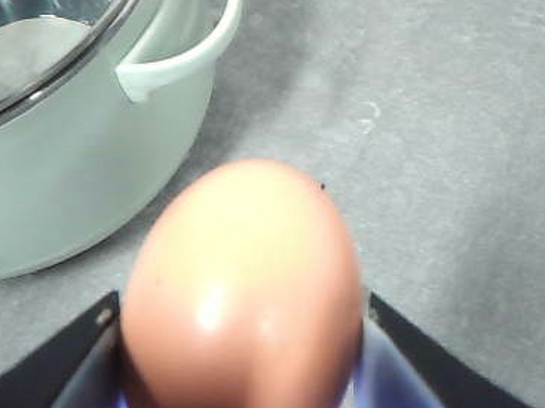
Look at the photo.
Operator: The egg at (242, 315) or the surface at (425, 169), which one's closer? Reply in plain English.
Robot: The egg at (242, 315) is nearer the lens.
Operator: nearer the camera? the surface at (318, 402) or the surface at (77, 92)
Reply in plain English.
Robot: The surface at (318, 402) is closer to the camera.
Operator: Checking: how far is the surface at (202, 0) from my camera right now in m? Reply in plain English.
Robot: About 0.316m.
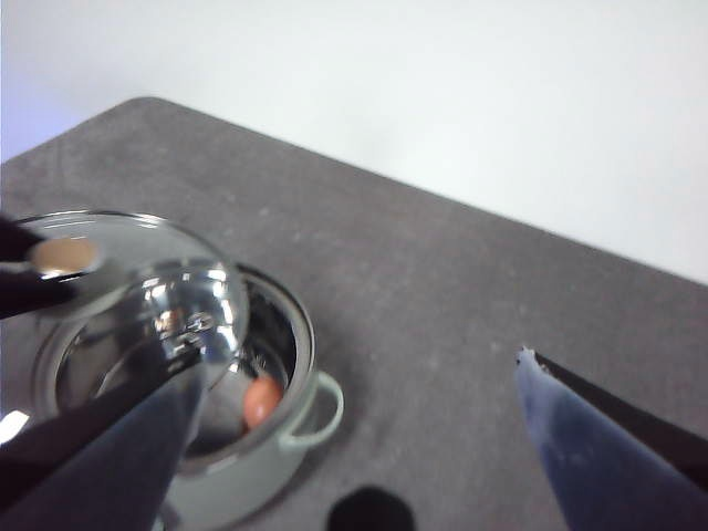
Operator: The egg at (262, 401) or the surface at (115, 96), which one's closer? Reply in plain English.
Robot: The egg at (262, 401) is nearer the lens.
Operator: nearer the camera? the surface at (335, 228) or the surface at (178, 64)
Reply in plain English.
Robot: The surface at (335, 228) is closer to the camera.
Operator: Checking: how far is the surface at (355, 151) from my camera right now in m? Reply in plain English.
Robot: About 0.896m.
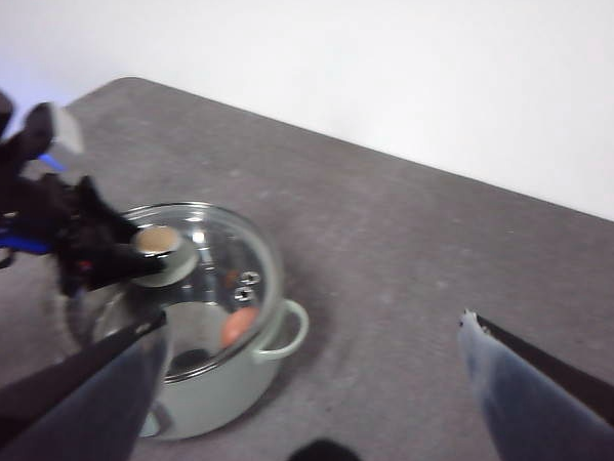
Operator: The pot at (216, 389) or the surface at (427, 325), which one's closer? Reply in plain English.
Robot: The pot at (216, 389) is nearer the lens.
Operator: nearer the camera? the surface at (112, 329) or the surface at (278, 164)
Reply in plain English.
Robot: The surface at (112, 329) is closer to the camera.
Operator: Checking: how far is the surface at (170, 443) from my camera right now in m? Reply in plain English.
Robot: About 0.501m.
